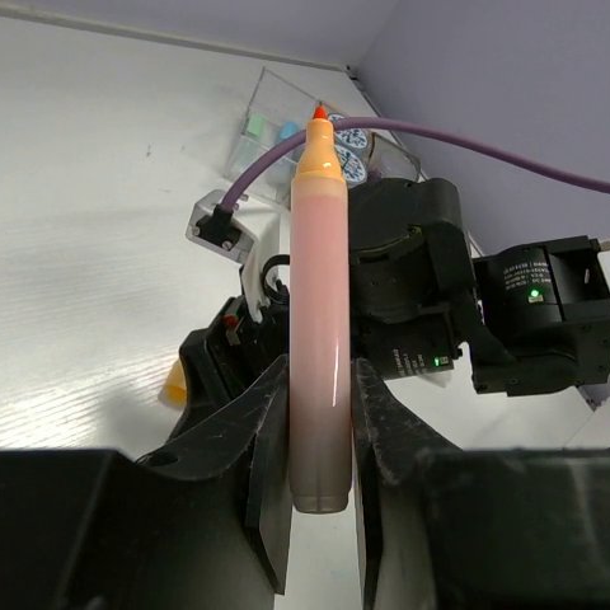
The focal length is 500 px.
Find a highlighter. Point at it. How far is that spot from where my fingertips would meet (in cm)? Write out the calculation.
Where the fingertips would meet: pixel (324, 366), depth: about 14.9 cm
Highlighter: pixel (319, 197), depth: about 11.7 cm
Forward = object depth - fingertip depth = 11.7 - 14.9 = -3.2 cm
Right of the fingertips: about 0.0 cm
Down from the fingertips: about -4.3 cm
Straight-line distance = sqrt(forward^2 + right^2 + down^2) = sqrt((-3.2)^2 + 0.0^2 + (-4.3)^2) = 5.4 cm
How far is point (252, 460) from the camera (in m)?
0.073
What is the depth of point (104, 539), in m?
0.032
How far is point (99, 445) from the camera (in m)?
0.338
